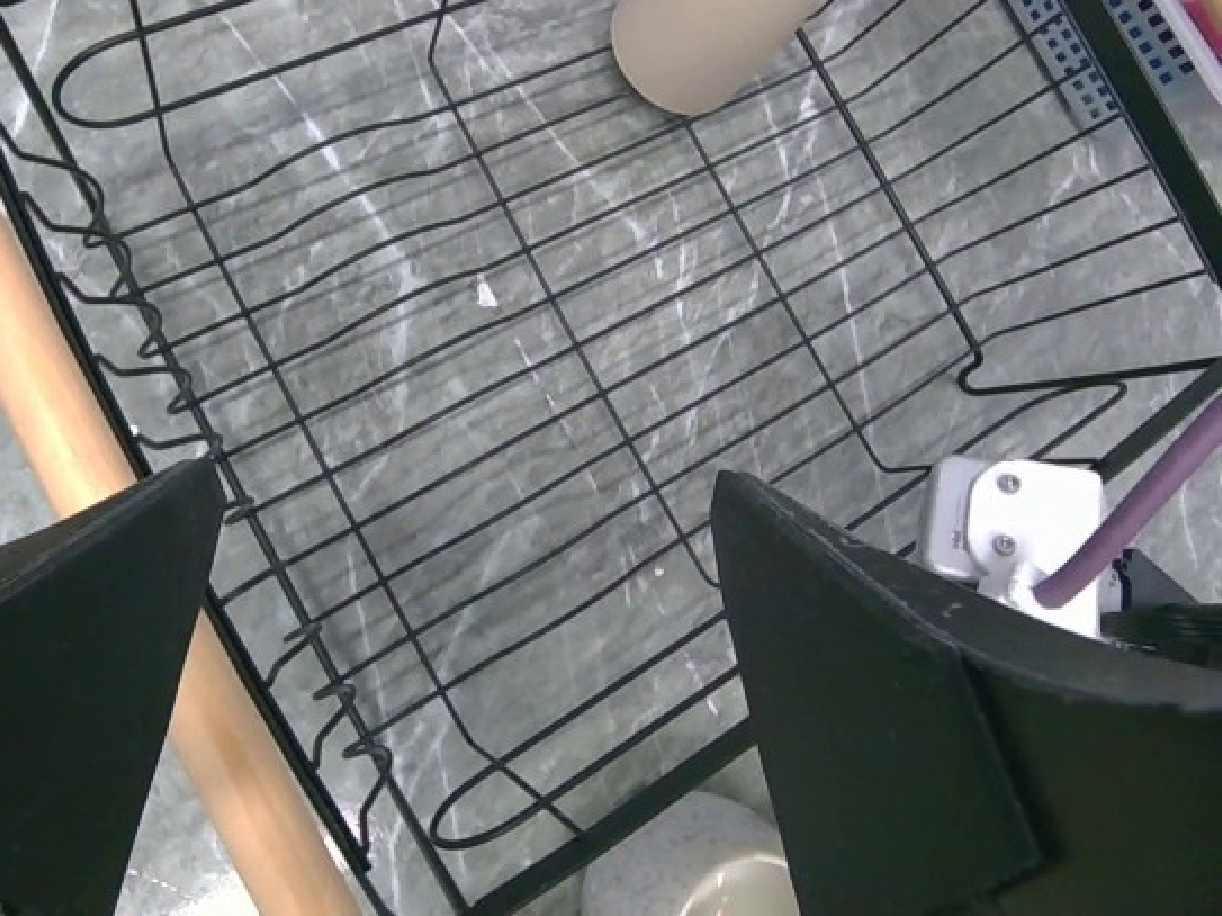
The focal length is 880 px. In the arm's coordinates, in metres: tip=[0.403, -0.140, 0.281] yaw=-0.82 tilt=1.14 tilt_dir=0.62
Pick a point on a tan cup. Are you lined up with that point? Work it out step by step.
Tan cup: at (710, 14)
Where the gripper would land, going straight down: (333, 556)
Offset right in the image ≈ 0.146 m
Offset up in the image ≈ 0.239 m
Image right, in the arm's axes = (cos(yaw), sin(yaw)) = (cos(-0.82), sin(-0.82)) = (0.682, -0.731)
Image up, in the arm's axes = (-sin(yaw), cos(yaw)) = (0.731, 0.682)
Move = offset right × image right + offset up × image up = 0.146 × (0.682, -0.731) + 0.239 × (0.731, 0.682) = (0.274, 0.056) m
New position = tip + move = (0.403, -0.140) + (0.274, 0.056) = (0.677, -0.084) m
Distance to move = √(0.274² + 0.056²) = 0.280 m
Lined up (within 0.02 m)? 0.280 ≥ 0.02, so no
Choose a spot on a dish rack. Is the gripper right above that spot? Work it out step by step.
Dish rack: at (370, 246)
Where the gripper would land, going straight down: (333, 556)
Offset right in the image ≈ 0.009 m
Offset up in the image ≈ 0.149 m
Image right, in the arm's axes = (cos(yaw), sin(yaw)) = (cos(-0.82), sin(-0.82)) = (0.682, -0.731)
Image up, in the arm's axes = (-sin(yaw), cos(yaw)) = (0.731, 0.682)
Move = offset right × image right + offset up × image up = 0.009 × (0.682, -0.731) + 0.149 × (0.731, 0.682) = (0.115, 0.095) m
New position = tip + move = (0.403, -0.140) + (0.115, 0.095) = (0.518, -0.045) m
Distance to move = √(0.115² + 0.095²) = 0.149 m
Lined up (within 0.02 m)? 0.149 ≥ 0.02, so no
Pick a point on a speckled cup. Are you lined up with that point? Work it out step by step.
Speckled cup: at (705, 858)
Where the gripper would land, going straight down: (333, 556)
Offset right in the image ≈ 0.140 m
Offset up in the image ≈ -0.114 m
Image right, in the arm's axes = (cos(yaw), sin(yaw)) = (cos(-0.82), sin(-0.82)) = (0.682, -0.731)
Image up, in the arm's axes = (-sin(yaw), cos(yaw)) = (0.731, 0.682)
Move = offset right × image right + offset up × image up = 0.140 × (0.682, -0.731) + (-0.114) × (0.731, 0.682) = (0.012, -0.180) m
New position = tip + move = (0.403, -0.140) + (0.012, -0.180) = (0.415, -0.320) m
Distance to move = √(0.012² + (-0.180)²) = 0.180 m
Lined up (within 0.02 m)? 0.180 ≥ 0.02, so no
